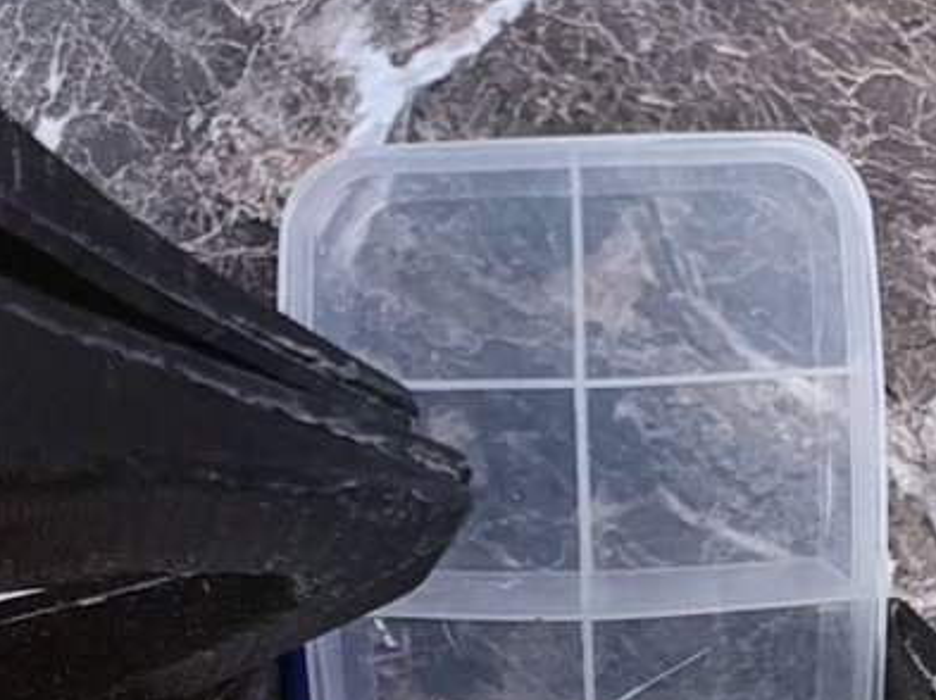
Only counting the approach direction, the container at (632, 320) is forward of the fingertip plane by 3 centimeters.
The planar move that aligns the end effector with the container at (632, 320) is 1 centimeter right and 3 centimeters up.
